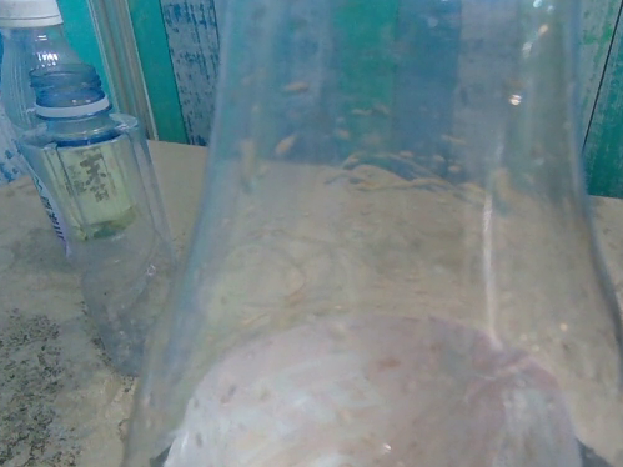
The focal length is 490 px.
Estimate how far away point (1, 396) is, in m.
0.30
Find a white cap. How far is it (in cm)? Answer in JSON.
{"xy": [14, 10], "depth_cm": 30.8}
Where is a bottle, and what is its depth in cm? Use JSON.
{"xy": [86, 151], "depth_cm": 22.7}
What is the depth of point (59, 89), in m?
0.22
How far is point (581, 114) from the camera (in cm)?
58.1
